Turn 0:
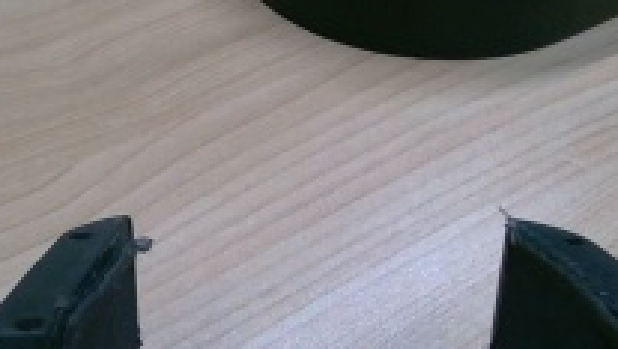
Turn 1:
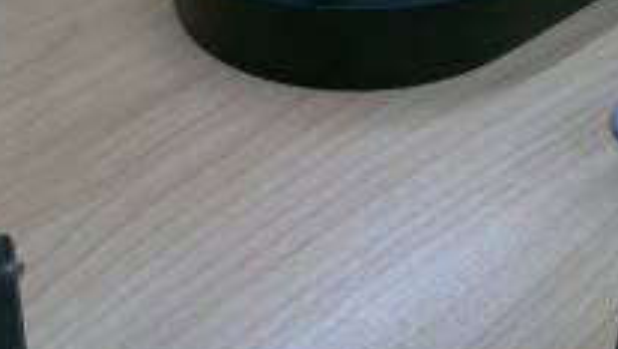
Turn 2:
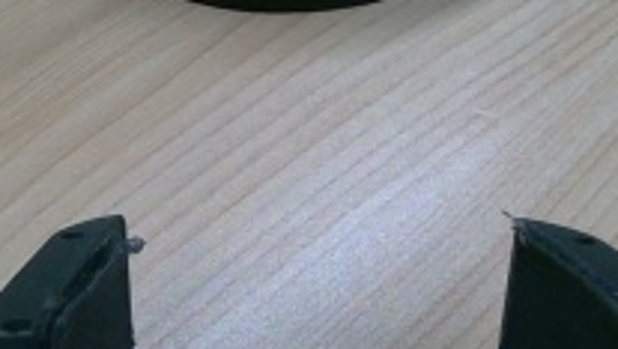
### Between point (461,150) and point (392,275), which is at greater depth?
Point (461,150).

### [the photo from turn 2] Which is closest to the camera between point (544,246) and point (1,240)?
Point (544,246).

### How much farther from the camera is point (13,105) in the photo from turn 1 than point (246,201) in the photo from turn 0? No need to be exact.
48 millimeters.

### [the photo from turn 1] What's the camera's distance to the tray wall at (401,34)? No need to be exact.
Roughly 210 millimeters.

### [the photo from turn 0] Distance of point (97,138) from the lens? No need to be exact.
Roughly 191 millimeters.

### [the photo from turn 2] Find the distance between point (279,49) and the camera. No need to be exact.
Roughly 185 millimeters.

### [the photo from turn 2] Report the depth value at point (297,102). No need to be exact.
Roughly 171 millimeters.

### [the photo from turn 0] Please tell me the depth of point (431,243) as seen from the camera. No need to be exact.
Roughly 169 millimeters.

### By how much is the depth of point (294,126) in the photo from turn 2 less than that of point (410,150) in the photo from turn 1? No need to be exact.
36 millimeters.

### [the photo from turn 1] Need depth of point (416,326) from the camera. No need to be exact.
Roughly 159 millimeters.

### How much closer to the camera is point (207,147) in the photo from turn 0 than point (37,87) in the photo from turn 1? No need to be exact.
40 millimeters.

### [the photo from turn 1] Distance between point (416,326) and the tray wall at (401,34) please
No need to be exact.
Roughly 96 millimeters.

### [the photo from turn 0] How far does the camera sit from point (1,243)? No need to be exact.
Roughly 162 millimeters.

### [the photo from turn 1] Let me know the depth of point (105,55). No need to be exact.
Roughly 243 millimeters.

